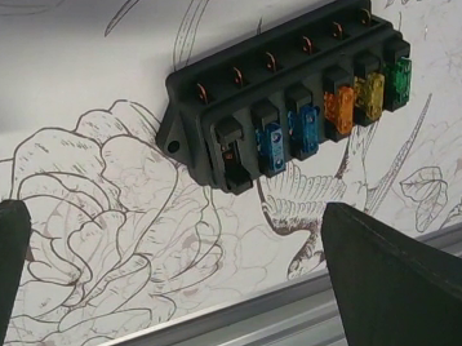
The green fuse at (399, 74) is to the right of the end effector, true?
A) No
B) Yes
B) Yes
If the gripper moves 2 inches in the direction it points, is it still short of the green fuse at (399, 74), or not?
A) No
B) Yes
B) Yes
